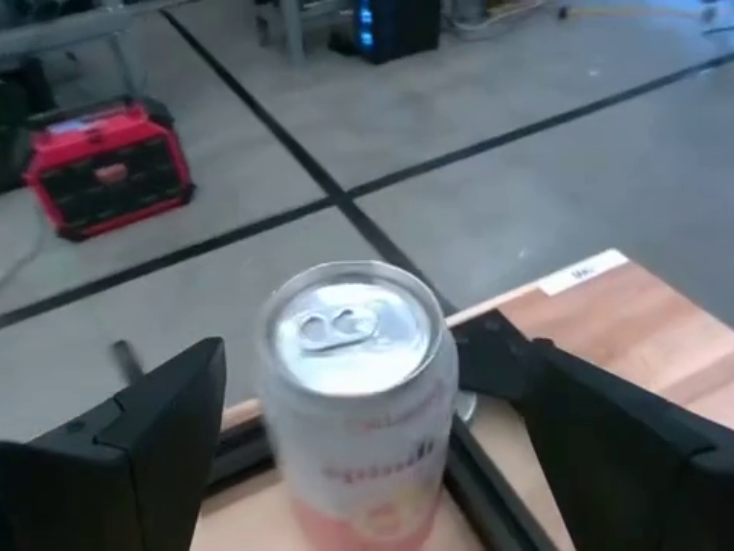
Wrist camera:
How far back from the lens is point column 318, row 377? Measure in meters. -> roughly 0.132 meters
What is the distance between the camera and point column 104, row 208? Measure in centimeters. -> roughly 175.2 centimeters
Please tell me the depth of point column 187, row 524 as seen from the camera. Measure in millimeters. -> roughly 81 millimeters
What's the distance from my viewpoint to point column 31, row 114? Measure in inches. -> roughly 75.9 inches
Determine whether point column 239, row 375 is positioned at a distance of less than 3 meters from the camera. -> yes
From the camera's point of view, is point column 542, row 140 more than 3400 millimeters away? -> no
